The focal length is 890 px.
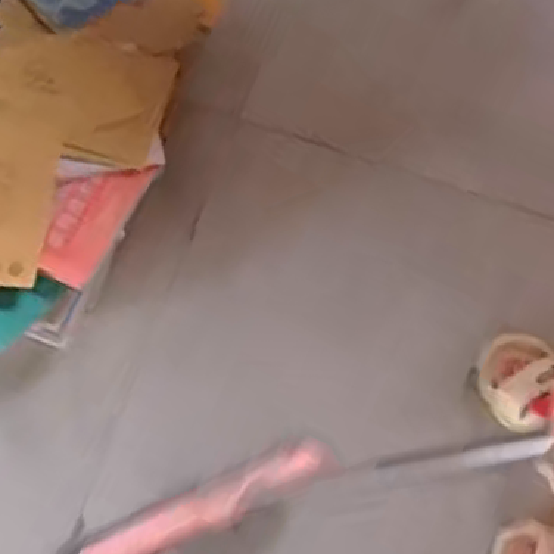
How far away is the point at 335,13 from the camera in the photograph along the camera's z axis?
1.307 meters

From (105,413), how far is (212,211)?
306 mm

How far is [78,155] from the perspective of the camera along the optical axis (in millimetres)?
1176

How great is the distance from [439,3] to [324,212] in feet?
1.239

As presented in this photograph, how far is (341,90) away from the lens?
1.291m

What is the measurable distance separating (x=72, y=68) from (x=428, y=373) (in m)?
0.681

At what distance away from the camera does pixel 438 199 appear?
4.112 ft

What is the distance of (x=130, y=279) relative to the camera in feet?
4.189

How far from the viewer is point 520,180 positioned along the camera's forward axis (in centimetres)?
126.0

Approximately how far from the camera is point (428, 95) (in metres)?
1.307

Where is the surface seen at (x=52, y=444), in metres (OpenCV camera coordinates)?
(-0.288, 0.209, 1.258)

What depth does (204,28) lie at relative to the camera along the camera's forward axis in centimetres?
128.8

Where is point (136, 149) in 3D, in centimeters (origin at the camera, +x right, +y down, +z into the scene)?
(-18.4, -17.2, 119.6)

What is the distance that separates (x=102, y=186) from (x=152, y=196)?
0.321 feet

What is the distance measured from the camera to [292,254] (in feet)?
4.299

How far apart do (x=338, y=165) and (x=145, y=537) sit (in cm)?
54.4

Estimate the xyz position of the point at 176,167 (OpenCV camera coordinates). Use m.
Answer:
(-0.137, -0.154, 1.240)

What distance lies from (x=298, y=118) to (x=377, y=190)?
154mm
